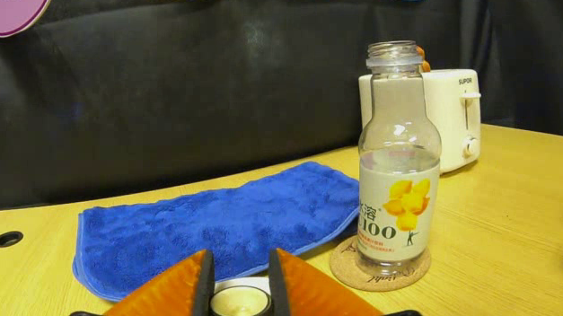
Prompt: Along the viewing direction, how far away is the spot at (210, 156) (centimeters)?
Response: Roughly 47.1 centimeters.

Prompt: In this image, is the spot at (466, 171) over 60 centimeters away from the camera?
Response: No.

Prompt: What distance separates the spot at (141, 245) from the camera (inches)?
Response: Roughly 9.3 inches.

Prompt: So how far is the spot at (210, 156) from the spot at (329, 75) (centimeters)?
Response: Roughly 27.1 centimeters.

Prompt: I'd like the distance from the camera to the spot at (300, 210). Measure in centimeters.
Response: Roughly 29.0 centimeters.

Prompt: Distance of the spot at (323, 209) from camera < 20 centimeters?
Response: No.

